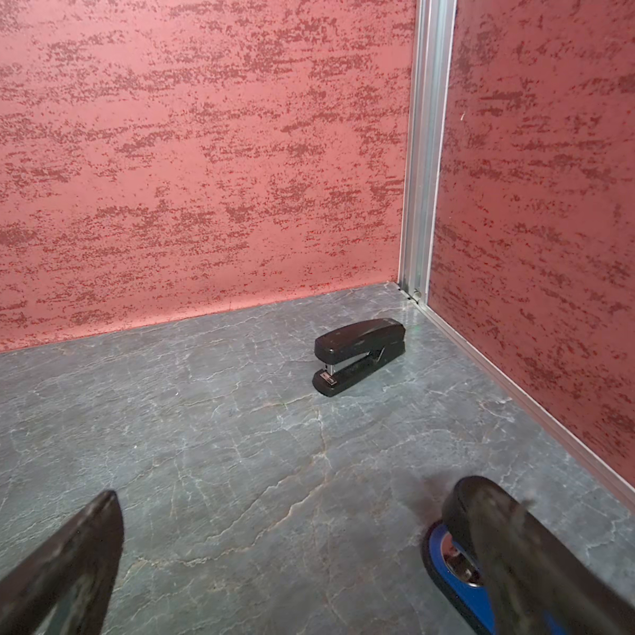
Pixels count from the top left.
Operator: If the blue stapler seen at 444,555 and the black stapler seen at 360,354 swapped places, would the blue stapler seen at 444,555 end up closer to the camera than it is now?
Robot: no
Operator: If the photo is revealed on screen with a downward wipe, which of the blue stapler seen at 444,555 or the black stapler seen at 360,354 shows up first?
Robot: the black stapler
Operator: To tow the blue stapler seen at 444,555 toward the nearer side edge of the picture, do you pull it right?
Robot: yes
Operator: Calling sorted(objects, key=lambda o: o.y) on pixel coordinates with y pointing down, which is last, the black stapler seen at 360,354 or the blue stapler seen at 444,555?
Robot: the blue stapler
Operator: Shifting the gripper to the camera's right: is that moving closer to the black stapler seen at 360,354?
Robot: yes
